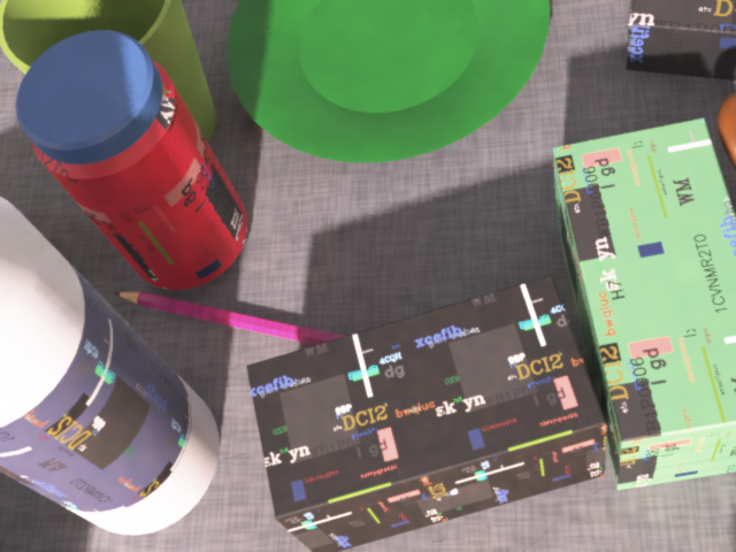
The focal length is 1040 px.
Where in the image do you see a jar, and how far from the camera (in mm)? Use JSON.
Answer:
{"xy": [132, 158], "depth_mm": 432}

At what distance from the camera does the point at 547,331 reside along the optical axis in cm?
40.9

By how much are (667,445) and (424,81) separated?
0.249m

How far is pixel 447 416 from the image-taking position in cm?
40.2

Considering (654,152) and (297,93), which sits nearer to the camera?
(654,152)

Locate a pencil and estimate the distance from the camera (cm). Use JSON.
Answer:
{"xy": [229, 317], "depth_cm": 51.4}

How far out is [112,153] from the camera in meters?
0.426

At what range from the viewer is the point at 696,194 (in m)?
0.427

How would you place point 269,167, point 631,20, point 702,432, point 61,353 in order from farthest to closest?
point 269,167 > point 631,20 > point 702,432 > point 61,353

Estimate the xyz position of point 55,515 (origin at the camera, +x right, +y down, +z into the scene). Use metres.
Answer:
(-0.148, 0.114, 0.493)

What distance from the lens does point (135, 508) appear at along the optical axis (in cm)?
44.9

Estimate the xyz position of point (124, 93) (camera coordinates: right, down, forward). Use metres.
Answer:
(-0.099, -0.074, 0.424)

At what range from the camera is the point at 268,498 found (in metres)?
0.477

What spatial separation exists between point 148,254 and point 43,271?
0.160 meters

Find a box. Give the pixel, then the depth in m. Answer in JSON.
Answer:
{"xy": [428, 419], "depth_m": 0.403}

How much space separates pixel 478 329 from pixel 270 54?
9.46 inches

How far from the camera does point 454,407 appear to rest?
0.403m

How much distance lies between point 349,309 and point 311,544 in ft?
0.400

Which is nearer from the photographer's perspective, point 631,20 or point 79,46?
point 79,46

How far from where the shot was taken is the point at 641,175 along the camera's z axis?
435 millimetres
